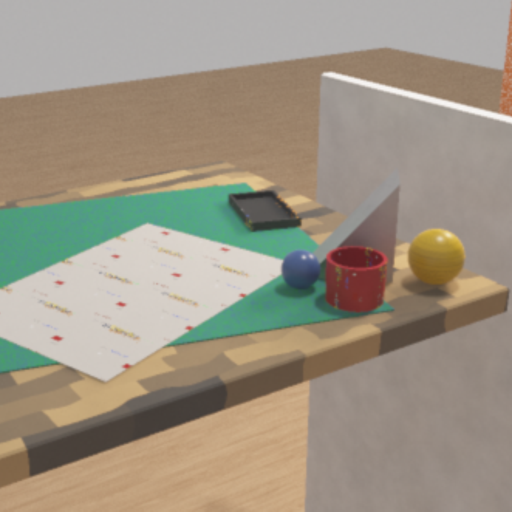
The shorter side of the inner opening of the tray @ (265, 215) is 5.4 cm.
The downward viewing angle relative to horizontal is 23°.
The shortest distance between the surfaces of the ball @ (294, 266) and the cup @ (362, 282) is 0.9 cm.
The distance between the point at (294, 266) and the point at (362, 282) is 7.2 cm.
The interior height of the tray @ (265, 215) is 0.8 cm.
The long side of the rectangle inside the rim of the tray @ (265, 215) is 10.1 cm.
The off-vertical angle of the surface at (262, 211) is 88°.
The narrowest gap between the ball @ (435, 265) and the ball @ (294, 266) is 9.0 cm.
